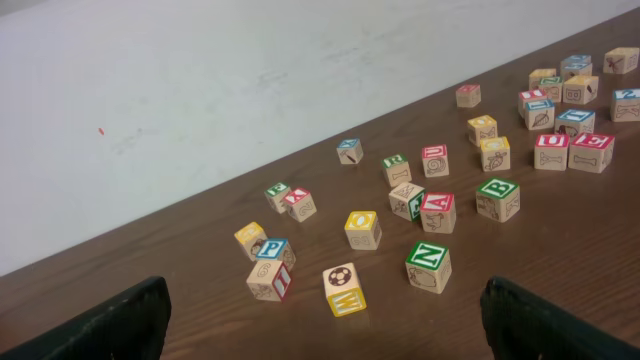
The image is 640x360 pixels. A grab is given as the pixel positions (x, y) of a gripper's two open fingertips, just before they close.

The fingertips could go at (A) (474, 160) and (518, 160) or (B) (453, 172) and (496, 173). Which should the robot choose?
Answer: A

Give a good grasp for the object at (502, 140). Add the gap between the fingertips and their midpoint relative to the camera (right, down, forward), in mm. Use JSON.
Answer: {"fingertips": [[471, 163], [518, 157]], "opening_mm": 52, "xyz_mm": [214, -24, 401]}

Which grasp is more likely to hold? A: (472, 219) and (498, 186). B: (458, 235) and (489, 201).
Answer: A

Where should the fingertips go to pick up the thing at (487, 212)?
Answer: [[469, 211], [529, 200]]

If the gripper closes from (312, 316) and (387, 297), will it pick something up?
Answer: Yes

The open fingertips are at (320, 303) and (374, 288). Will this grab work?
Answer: Yes

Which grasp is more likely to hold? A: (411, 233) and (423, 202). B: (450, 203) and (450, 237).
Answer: B

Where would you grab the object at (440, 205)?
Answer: [[441, 235], [457, 207]]

